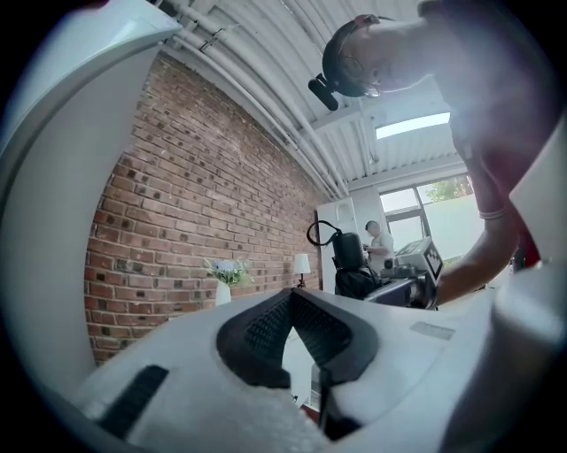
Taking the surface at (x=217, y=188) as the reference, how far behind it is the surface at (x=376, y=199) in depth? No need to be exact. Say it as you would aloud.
one thousand eight hundred forty-seven millimetres

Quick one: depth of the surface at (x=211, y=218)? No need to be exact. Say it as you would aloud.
seven hundred forty millimetres

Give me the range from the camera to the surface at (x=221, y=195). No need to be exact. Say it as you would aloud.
eight hundred twenty-one millimetres

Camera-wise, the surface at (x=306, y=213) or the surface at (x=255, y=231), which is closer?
the surface at (x=255, y=231)

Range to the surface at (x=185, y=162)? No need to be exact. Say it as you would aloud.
six hundred thirty-six millimetres

